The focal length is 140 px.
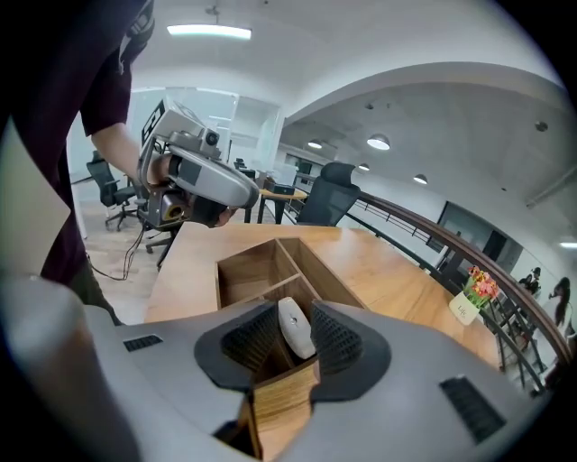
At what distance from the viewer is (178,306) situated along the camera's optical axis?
223mm

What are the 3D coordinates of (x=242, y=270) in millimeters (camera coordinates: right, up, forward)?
(-105, -83, 286)

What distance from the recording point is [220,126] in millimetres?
2543

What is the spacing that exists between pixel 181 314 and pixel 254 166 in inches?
78.52

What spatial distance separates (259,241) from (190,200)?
35.1cm

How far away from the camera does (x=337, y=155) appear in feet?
18.491

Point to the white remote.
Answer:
(295,328)

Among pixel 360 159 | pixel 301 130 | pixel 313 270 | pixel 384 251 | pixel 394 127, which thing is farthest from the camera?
pixel 360 159

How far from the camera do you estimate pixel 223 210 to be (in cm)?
17.3

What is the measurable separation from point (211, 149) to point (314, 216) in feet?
3.936

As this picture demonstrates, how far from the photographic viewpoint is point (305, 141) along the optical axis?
542.6 cm

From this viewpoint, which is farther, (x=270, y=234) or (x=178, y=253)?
(x=270, y=234)

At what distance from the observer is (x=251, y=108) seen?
107.72 inches

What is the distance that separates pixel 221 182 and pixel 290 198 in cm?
133.4

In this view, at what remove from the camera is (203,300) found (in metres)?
0.255

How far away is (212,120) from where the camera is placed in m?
2.403

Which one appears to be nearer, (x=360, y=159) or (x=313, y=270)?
(x=313, y=270)

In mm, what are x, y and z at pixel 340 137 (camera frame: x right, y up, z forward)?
(2269, 4330, 5304)
